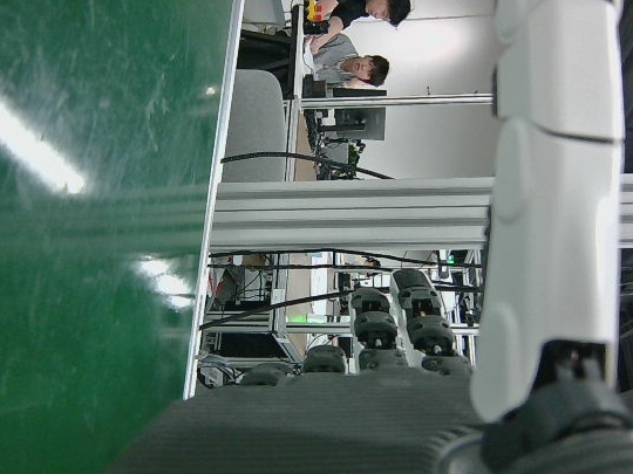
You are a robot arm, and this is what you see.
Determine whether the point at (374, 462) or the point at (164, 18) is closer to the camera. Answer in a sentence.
Comparing the point at (374, 462) with the point at (164, 18), the nearer to the camera is the point at (374, 462).
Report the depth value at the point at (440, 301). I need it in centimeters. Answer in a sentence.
The distance between the lens and the point at (440, 301) is 23.2 cm.
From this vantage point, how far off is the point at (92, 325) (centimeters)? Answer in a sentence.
The range from the camera to the point at (92, 325) is 20.1 cm.
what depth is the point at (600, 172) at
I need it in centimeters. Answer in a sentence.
From where the picture was taken, the point at (600, 172) is about 6.7 cm away.
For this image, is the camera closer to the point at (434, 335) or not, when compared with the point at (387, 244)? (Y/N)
Y
